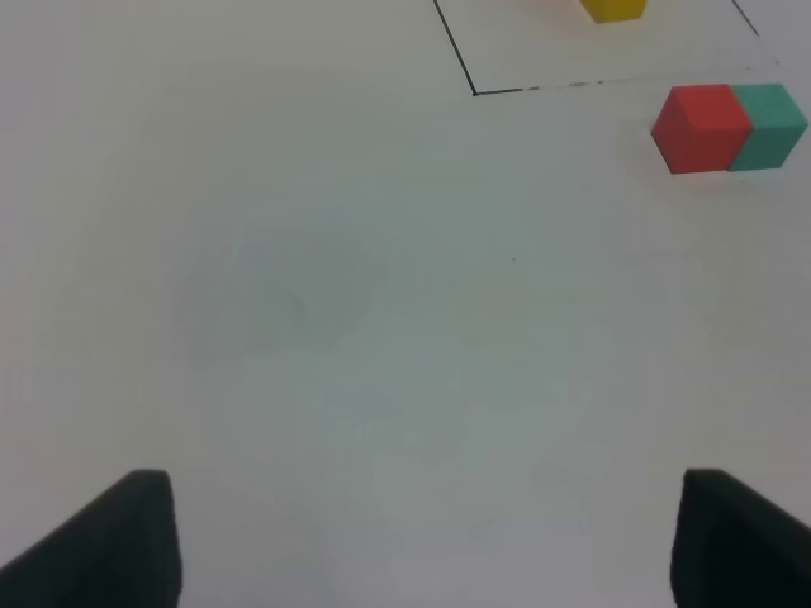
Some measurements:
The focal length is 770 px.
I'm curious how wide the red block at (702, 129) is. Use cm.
about 5.9 cm

